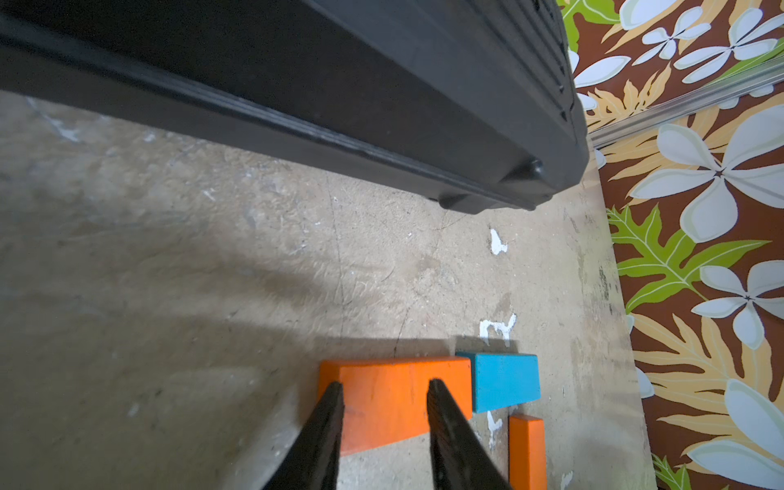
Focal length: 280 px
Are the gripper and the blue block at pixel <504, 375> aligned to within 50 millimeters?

no

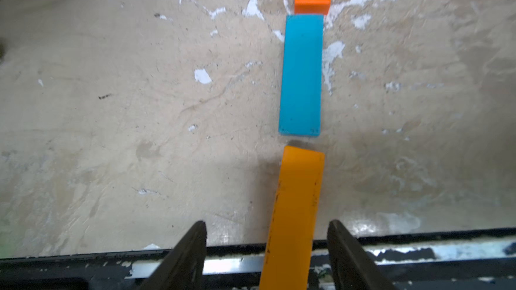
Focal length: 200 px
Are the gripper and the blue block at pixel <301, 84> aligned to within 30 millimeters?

no

